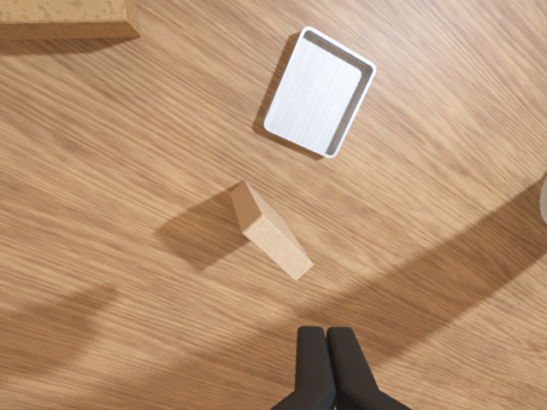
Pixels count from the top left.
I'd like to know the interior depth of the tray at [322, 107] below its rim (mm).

8

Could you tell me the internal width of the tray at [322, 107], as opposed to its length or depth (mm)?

54

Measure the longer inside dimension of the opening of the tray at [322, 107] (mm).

65

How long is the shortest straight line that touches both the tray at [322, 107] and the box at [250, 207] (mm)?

38

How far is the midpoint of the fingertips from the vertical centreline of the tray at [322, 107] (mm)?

89

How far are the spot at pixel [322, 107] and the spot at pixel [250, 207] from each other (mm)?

96

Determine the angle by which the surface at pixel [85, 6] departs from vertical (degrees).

90

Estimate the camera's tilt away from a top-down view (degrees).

22

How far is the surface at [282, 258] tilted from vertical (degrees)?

90

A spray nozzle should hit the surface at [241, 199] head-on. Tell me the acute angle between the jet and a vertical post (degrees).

90

